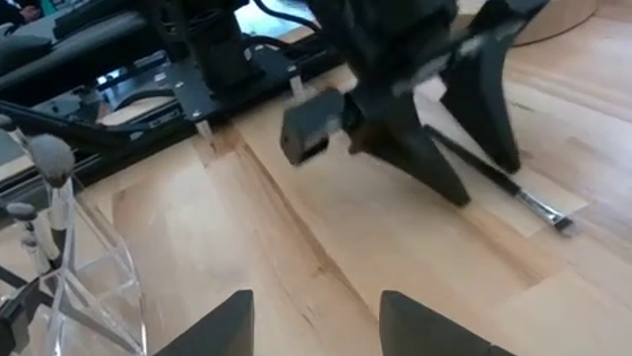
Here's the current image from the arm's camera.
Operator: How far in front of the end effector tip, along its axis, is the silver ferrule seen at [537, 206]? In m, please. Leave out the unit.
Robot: 0.137
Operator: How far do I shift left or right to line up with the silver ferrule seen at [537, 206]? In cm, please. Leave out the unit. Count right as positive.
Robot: 13.5
